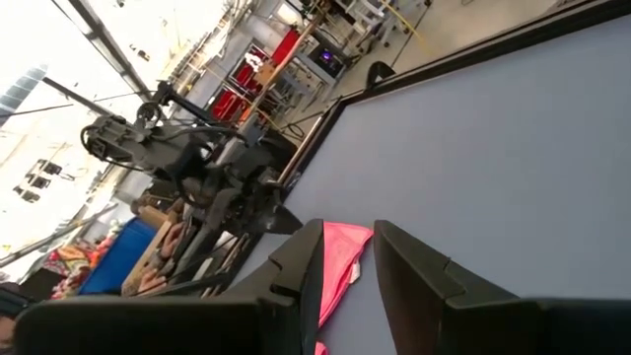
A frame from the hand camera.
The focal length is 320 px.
Give me the fingertip distance to the cloth @ <347, 237>. Estimated at 30.0 cm.
